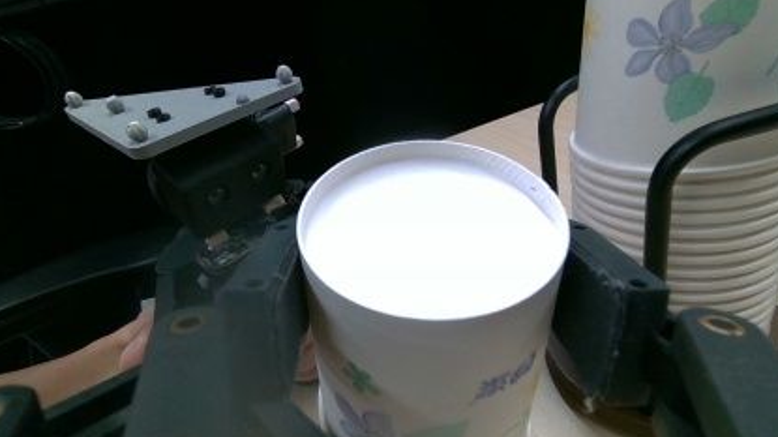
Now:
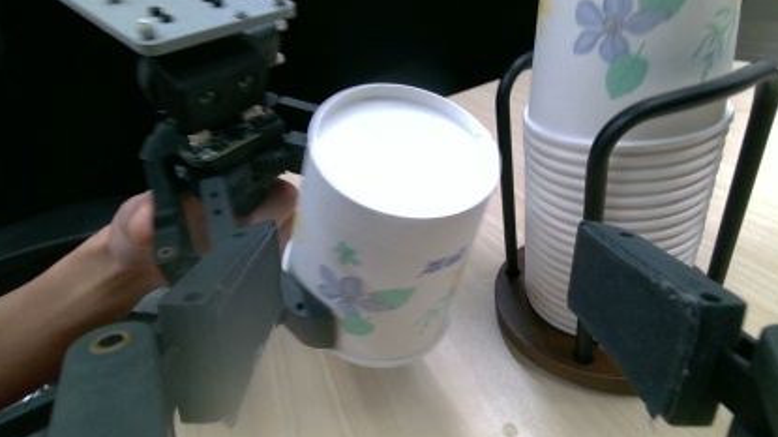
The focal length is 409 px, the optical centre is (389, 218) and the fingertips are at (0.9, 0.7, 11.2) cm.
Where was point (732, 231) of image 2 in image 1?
out of view
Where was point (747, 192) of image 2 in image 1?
out of view
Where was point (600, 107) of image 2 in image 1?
[660, 131]
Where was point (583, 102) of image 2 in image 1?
[639, 126]
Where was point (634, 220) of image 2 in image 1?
[706, 254]
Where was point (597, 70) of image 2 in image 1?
[654, 92]
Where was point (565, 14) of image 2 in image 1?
[614, 34]
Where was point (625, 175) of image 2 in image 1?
[692, 205]
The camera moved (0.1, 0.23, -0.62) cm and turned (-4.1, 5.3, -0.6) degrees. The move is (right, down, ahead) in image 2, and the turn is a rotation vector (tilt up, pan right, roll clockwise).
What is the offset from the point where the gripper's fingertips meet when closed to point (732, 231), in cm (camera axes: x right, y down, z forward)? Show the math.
In image 1: out of view, so can't triangulate
Estimated depth ≈ 16.3 cm
Right of the camera = (x - centre x) * depth / focal length = (732 - 389) * 16.3 / 409 = 13.7 cm
Down from the camera = (y - centre y) * depth / focal length = (231 - 218) * 16.3 / 409 = 0.5 cm
Offset = (right, down, depth) - fingertips = (13.7, 0.5, 16.3) - (0.9, 0.7, 11.2) = (12.8, -0.2, 5.1) cm
Between the fingers? no
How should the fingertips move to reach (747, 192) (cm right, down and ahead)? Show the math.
In image 1: out of view, so can't triangulate
Estimated depth ≈ 15.3 cm
Right of the camera = (x - centre x) * depth / focal length = (747 - 389) * 15.3 / 409 = 13.4 cm
Down from the camera = (y - centre y) * depth / focal length = (192 - 218) * 15.3 / 409 = -1.0 cm
Offset = (right, down, depth) - fingertips = (13.4, -1.0, 15.3) - (0.9, 0.7, 11.2) = (12.5, -1.7, 4.1) cm
Between the fingers? no
